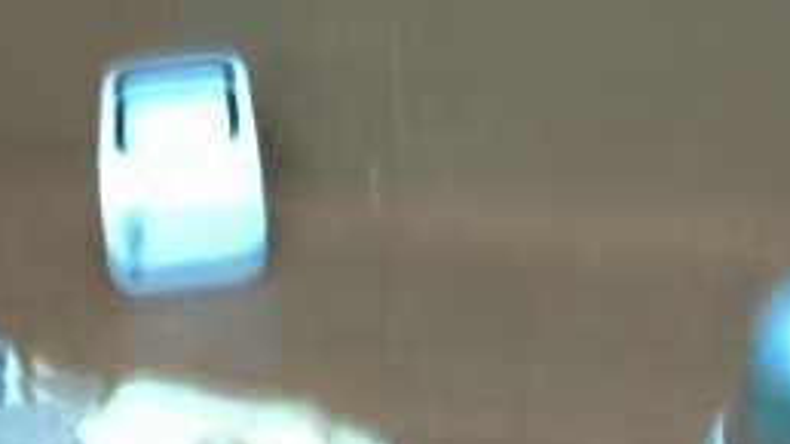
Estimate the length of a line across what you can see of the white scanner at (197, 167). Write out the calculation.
Real size ≈ 8.7 cm
Opposite edges: (100, 179), (258, 161)
Size in the image = √((258 - 100)² + (179 - 161)²) = 159 px
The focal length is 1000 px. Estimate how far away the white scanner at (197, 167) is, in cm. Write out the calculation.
Distance from the camera = focal length · real size / size in the image = 1000 · 8.7 / 159 = 54.7 cm
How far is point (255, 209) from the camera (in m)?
0.551
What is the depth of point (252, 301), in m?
0.523
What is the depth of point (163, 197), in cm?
54.1
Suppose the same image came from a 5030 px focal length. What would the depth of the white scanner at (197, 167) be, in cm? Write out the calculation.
Distance from the camera = focal length · real size / size in the image = 5030 · 8.7 / 159 = 275.2 cm
